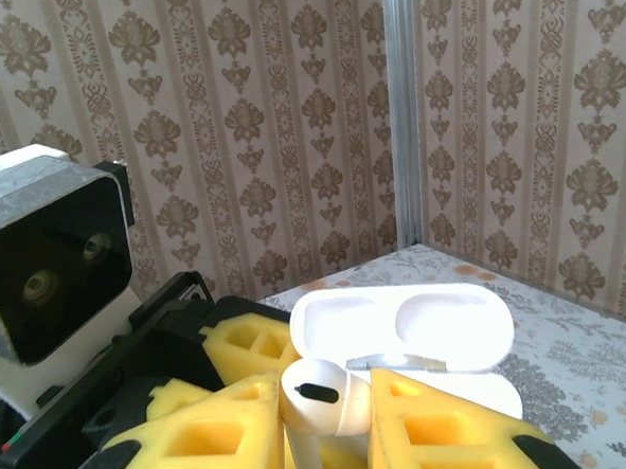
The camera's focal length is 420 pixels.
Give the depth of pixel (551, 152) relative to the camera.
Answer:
Depth: 59.4 centimetres.
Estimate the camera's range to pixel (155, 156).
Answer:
The camera is 64.7 centimetres from pixel (155, 156).
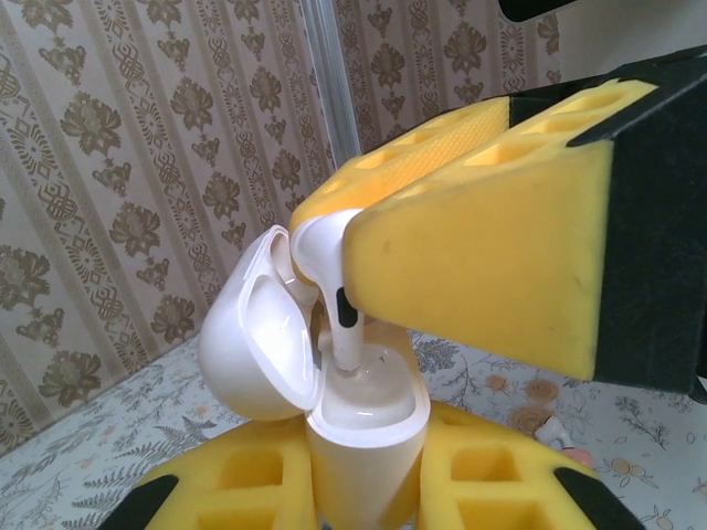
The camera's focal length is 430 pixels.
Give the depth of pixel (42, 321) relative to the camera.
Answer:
Depth: 48.9 centimetres.
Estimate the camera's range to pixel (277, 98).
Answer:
The camera is 72.9 centimetres from pixel (277, 98).
